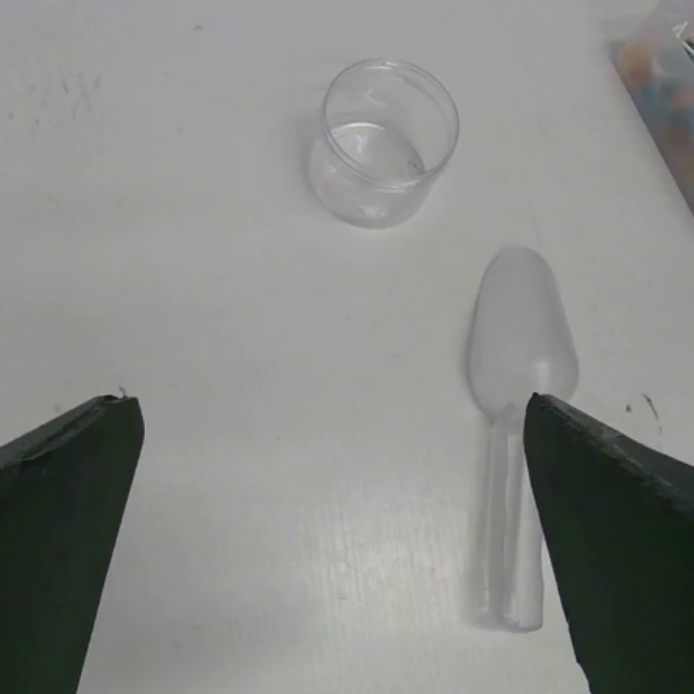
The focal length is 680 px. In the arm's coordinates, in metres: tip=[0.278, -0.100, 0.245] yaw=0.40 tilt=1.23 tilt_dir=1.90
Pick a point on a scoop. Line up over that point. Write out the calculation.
Scoop: pixel (520, 344)
Where the gripper would land: (247, 507)
Error right in the picture ≈ 0.160 m
Error up in the picture ≈ 0.098 m
Picture right, in the arm's axes = (cos(yaw), sin(yaw)) = (cos(0.40), sin(0.40)) = (0.921, 0.389)
Picture up, in the arm's axes = (-sin(yaw), cos(yaw)) = (-0.389, 0.921)
Move = error right × picture right + error up × picture up = 0.160 × (0.921, 0.389) + 0.098 × (-0.389, 0.921) = (0.109, 0.152) m
Target = tip + move = (0.278, -0.100) + (0.109, 0.152) = (0.387, 0.052) m
Distance to move = √(0.109² + 0.152²) = 0.187 m
Lined up before moving (within 0.02 m)? 0.187 ≥ 0.02, so no
